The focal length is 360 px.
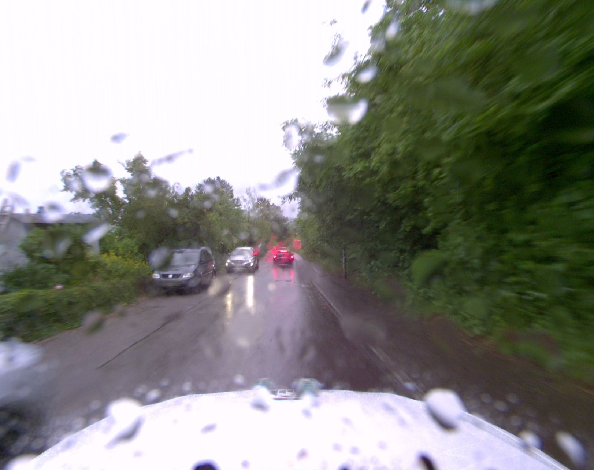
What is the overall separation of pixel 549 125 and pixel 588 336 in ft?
7.56

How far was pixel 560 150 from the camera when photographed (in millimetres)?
4161

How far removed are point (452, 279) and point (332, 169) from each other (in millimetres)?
4914

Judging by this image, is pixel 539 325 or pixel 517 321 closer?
pixel 539 325

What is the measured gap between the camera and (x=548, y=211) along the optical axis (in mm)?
4770

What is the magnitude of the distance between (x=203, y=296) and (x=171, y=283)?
1720 mm

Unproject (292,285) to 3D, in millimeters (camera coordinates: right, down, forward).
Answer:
(-234, 2292, 16159)

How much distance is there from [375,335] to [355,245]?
720cm

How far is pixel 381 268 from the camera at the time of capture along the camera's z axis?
10420 mm

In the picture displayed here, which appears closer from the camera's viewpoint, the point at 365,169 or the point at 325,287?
the point at 365,169

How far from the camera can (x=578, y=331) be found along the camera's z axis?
167 inches

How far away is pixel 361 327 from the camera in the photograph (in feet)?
21.0

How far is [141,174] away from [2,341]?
50.9 feet

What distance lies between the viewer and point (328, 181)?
10.0 meters

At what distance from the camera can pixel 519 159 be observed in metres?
4.59

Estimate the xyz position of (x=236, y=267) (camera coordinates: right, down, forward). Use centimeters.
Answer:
(-402, 211, 2291)

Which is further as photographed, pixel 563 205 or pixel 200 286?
pixel 200 286

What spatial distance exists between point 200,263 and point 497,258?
11.1 m

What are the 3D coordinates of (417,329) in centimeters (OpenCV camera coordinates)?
(203, 159, 605)

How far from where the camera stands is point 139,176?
1664cm

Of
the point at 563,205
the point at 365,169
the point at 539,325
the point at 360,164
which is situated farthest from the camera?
the point at 365,169

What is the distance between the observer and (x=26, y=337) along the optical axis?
2.35 metres

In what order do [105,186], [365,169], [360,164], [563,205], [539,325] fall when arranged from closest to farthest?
1. [563,205]
2. [539,325]
3. [360,164]
4. [365,169]
5. [105,186]
